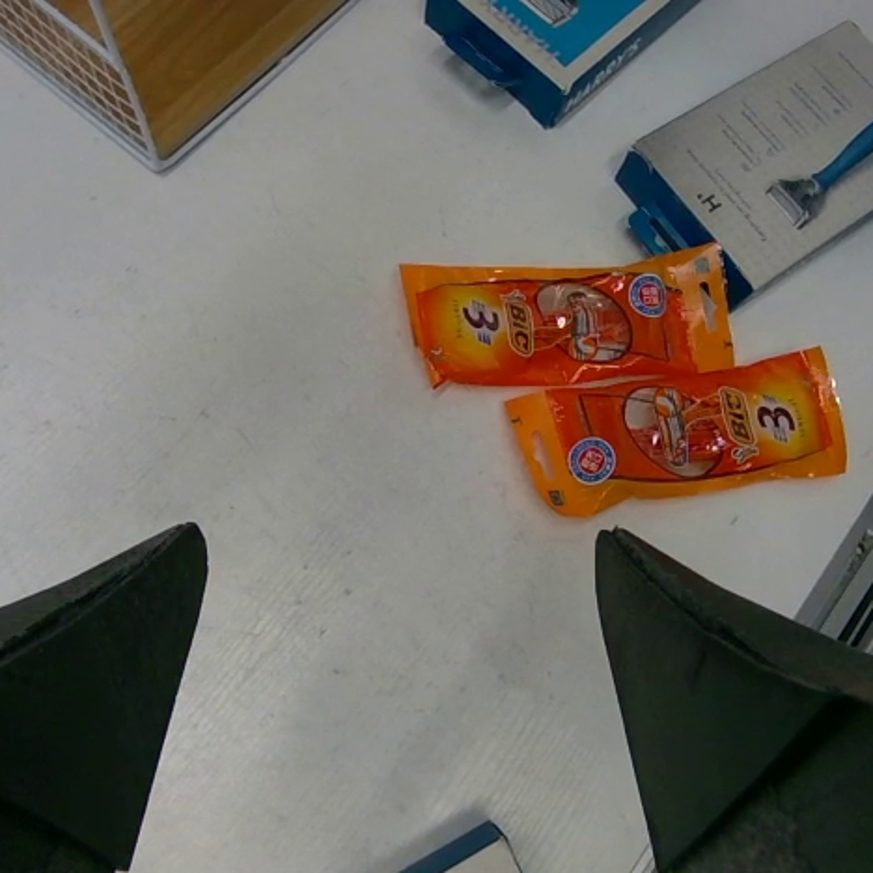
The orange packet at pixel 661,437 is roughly 64 mm across.
